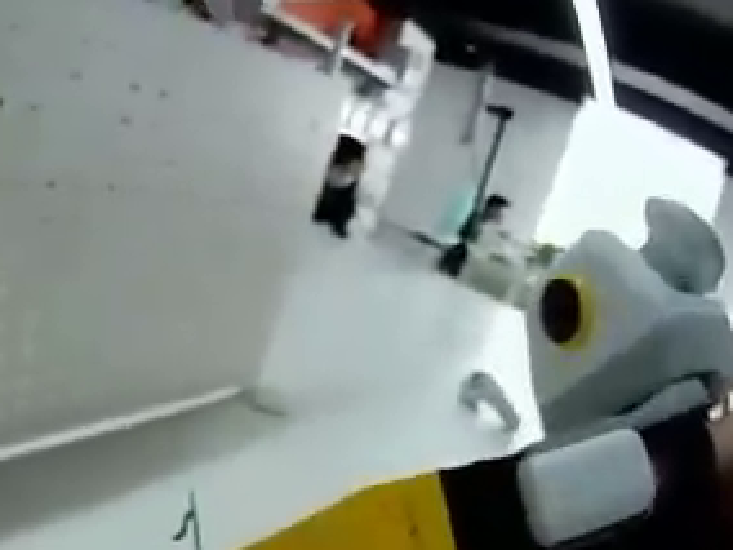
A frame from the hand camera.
viewer distance to pixel (468, 334): 4.4 feet
pixel (34, 515) camera distance: 1.0 feet
pixel (171, 512) distance from lens: 1.3 feet
straight-line distance pixel (171, 512) to pixel (34, 515): 0.4 feet
pixel (287, 120) to pixel (349, 11) straight line: 14.6 feet
pixel (349, 11) z-depth: 14.5 feet
